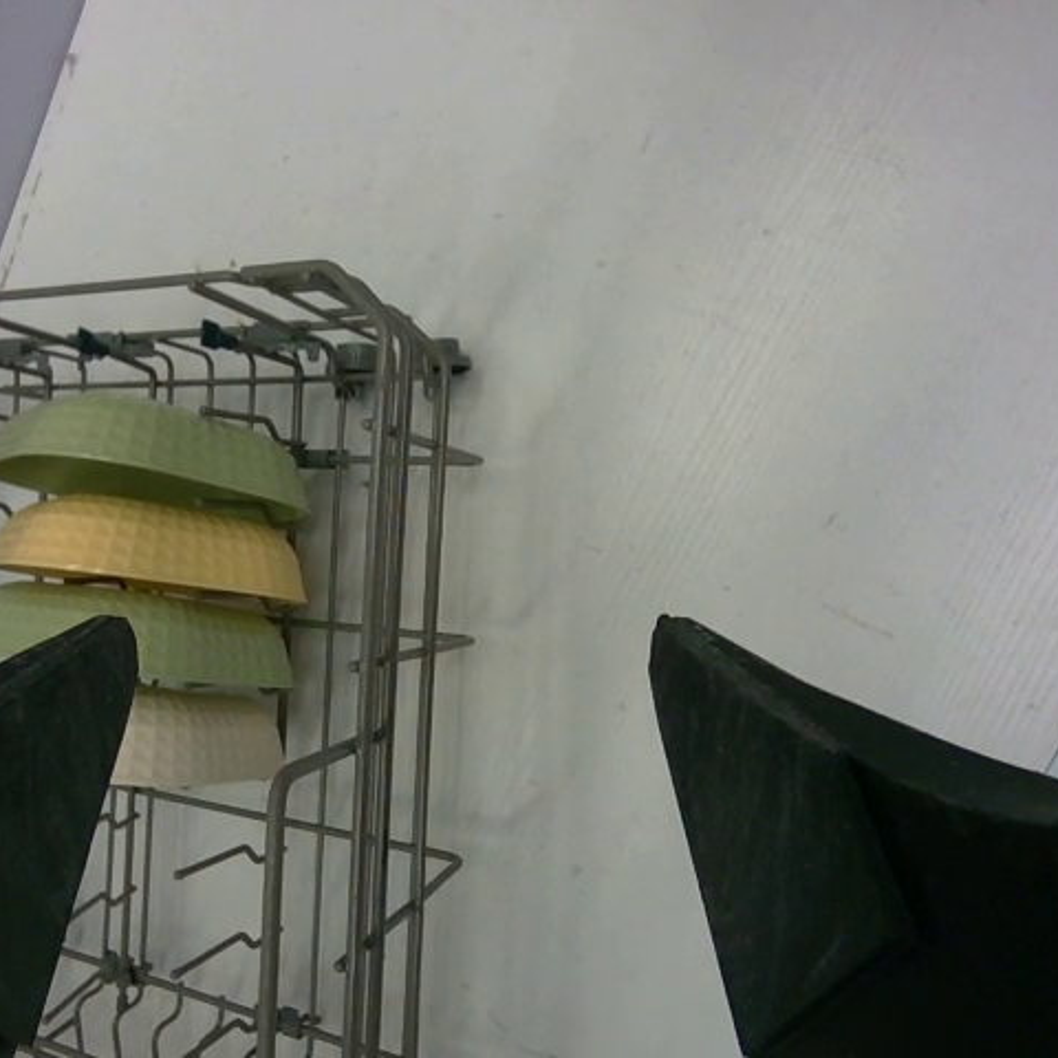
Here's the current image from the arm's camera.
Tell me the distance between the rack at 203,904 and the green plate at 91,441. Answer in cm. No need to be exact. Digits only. 29
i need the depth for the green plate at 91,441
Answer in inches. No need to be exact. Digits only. 13
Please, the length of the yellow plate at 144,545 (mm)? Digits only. 130
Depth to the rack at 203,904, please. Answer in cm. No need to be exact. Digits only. 50
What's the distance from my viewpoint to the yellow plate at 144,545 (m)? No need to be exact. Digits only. 0.35
